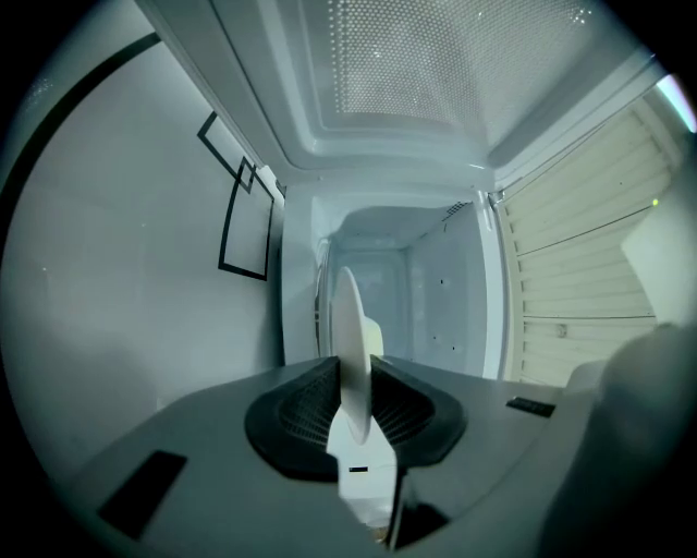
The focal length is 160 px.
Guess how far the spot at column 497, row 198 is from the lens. The z-distance from the camera to the spot at column 497, row 198 is 140 mm.
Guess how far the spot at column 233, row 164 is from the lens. The z-distance from the camera to the spot at column 233, row 164 is 94 mm.
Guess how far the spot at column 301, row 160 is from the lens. The z-distance from the camera to the spot at column 301, row 160 is 108 mm.
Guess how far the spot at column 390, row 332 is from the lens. The z-distance from the camera to the spot at column 390, row 332 is 380 mm.
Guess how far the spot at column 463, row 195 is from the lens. The z-distance from the camera to the spot at column 463, row 195 is 146 mm.
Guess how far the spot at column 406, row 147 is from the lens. The z-distance from the camera to the spot at column 406, row 147 is 103 mm.
